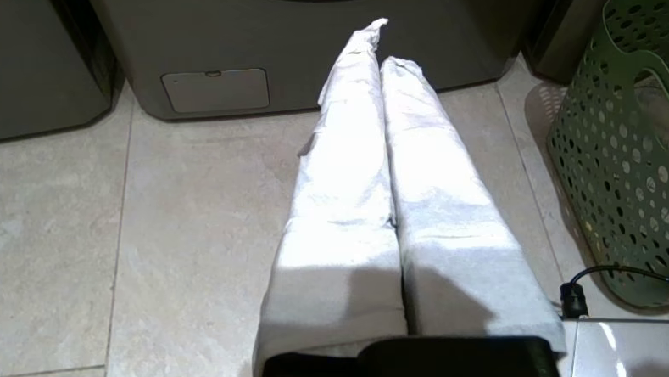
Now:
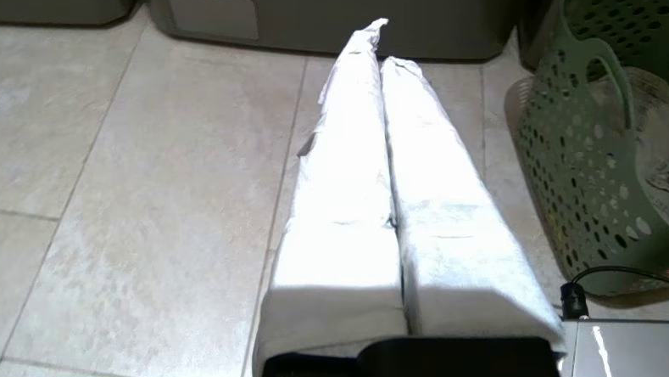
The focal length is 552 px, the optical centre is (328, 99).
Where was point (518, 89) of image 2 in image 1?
[540, 100]
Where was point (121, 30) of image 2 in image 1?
[107, 125]
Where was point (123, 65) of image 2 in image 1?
[123, 166]
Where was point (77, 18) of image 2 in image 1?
[56, 124]
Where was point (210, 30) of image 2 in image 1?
[213, 107]
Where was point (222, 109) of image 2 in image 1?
[249, 191]
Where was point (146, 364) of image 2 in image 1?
out of view
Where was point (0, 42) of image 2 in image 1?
out of view
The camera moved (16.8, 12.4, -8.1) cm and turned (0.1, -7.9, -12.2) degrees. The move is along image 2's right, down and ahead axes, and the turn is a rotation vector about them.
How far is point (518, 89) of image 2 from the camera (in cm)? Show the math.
Same point in image 1: (540, 100)
Lens distortion: small
Corrected for the turn = (540, 100) rotated by (-0.1, 7.9, 12.2) degrees = (627, 157)
Disparity in x = 627 - 518 = 109 px
Pixels from centre = 627 - 328 = 299 px
Depth = (focal length * move right - pixels from centre * move ahead) / disparity = (552 * 16.8 - 299 * (-8.1)) / 109 = (9273.6 - (-2421.9)) / 109 = 11695.5 / 109 = 107.3 cm
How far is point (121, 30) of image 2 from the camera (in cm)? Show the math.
Same point in image 1: (107, 125)
Lens distortion: small
Corrected for the turn = (107, 125) rotated by (-0.1, 7.9, 12.2) degrees = (190, 87)
Disparity in x = 190 - 121 = 69 px
Pixels from centre = 190 - 328 = -138 px
Depth = (focal length * move right - pixels from centre * move ahead) / disparity = (552 * 16.8 - (-138) * (-8.1)) / 69 = (9273.6 - 1117.8) / 69 = 8155.8 / 69 = 118.2 cm
